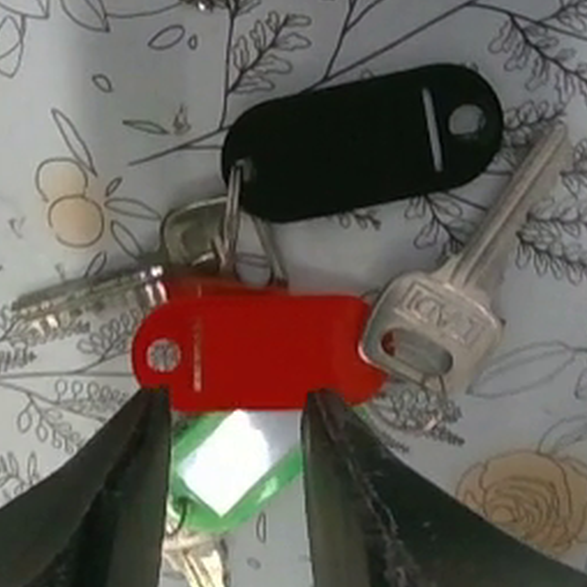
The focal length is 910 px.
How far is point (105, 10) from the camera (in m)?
0.15
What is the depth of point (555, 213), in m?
0.16
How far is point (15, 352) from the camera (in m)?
0.18
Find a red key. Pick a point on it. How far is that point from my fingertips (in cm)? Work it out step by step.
Where the fingertips would meet: at (237, 405), depth ≈ 14.9 cm
Red key: at (225, 352), depth ≈ 16.7 cm
Ahead = object depth − fingertip depth = 16.7 − 14.9 = 1.8 cm
Right of the fingertips ≈ -0.2 cm
Down from the fingertips ≈ -0.8 cm
Distance = √(ahead² + right² + down²) = √(1.8² + (-0.2)² + (-0.8)²) = 2.0 cm
